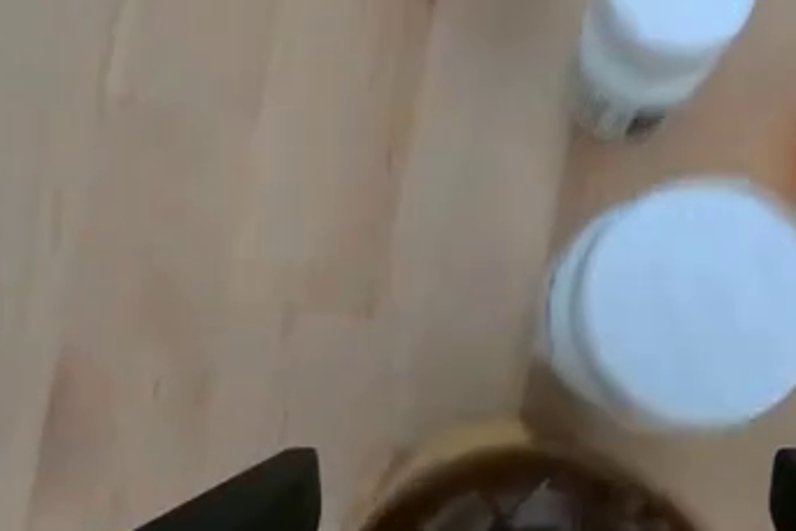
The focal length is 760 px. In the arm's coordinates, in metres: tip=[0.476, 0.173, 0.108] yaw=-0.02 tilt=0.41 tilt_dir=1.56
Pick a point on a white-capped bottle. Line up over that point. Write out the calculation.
White-capped bottle: at (687, 308)
Where the gripper would land: (525, 428)
Error right in the picture ≈ 0.023 m
Error up in the picture ≈ 0.025 m
Picture right, in the arm's axes = (cos(yaw), sin(yaw)) = (cos(-0.02), sin(-0.02)) = (1.000, -0.020)
Picture up, in the arm's axes = (-sin(yaw), cos(yaw)) = (0.020, 1.000)
Move = error right × picture right + error up × picture up = 0.023 × (1.000, -0.020) + 0.025 × (0.020, 1.000) = (0.024, 0.025) m
New position = tip + move = (0.476, 0.173) + (0.024, 0.025) = (0.500, 0.198) m
Distance to move = √(0.024² + 0.025²) = 0.035 m
Lined up to begin with (within 0.02 m)? 0.035 ≥ 0.02, so no
